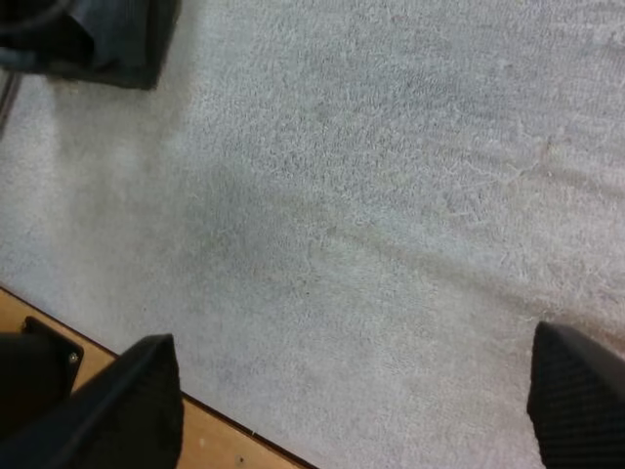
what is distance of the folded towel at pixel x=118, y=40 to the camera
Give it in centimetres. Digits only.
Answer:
49.7
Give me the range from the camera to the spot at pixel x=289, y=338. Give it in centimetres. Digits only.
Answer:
42.7
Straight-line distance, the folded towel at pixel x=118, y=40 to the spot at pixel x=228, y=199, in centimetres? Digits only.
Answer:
16.4
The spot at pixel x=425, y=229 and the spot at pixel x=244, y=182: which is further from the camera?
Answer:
spot at pixel x=244, y=182
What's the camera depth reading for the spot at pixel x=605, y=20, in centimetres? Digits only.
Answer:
34.3
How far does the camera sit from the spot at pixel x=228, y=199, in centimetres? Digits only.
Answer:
47.4
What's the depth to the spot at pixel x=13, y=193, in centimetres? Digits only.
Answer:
57.1
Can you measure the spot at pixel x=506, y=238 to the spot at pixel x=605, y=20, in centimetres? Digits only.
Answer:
13.7
